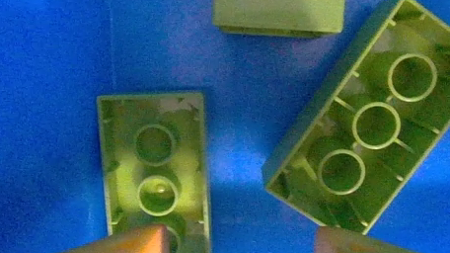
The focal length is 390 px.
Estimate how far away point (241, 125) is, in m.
0.127
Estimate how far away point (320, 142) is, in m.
0.120
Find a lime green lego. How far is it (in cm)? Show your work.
Position in the image: (409, 73)
Opposite edges: (307, 214), (445, 24)
Size in the image = √((445 − 307)² + (214 − 24)²) = 235 px
True size ≈ 6.3 cm
Depth = focal length × true size ÷ size in the image = 390 × 6.3 ÷ 235 = 10.5 cm
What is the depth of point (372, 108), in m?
0.112
